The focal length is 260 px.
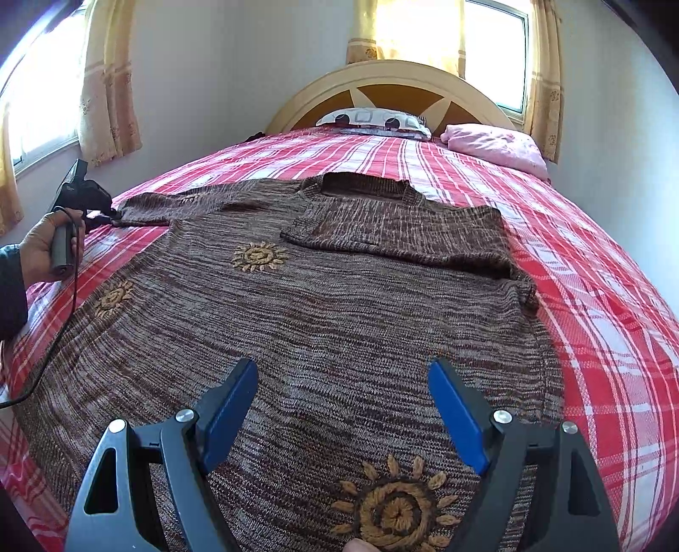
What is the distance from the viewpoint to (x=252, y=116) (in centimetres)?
165.2

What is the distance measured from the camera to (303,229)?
0.276m

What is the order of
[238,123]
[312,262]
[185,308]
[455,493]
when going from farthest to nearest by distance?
[238,123], [312,262], [185,308], [455,493]

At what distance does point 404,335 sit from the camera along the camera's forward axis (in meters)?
0.158

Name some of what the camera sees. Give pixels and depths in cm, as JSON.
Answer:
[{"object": "patterned pillow", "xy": [374, 121], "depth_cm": 120.6}, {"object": "pink pillow", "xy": [497, 145], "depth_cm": 98.9}, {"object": "wooden headboard", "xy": [395, 85], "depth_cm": 127.7}, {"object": "brown knit sweater", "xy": [340, 306], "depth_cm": 18.4}]

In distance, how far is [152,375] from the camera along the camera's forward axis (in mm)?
129

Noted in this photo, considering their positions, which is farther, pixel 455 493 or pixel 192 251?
pixel 192 251

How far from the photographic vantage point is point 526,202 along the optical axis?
504 millimetres

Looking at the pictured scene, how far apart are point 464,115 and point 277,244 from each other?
1711mm

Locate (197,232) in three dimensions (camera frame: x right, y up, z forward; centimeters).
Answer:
(-18.0, 7.3, 28.4)

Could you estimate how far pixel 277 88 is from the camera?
4.874 ft

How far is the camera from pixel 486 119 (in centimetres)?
122.5

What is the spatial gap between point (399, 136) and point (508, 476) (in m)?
1.501

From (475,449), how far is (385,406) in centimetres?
6.4

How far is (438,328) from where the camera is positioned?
16.0cm

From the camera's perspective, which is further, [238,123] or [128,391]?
[238,123]

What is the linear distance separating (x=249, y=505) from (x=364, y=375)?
0.299 ft

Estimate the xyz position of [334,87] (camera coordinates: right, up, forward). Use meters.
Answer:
(-0.049, 1.394, 1.379)
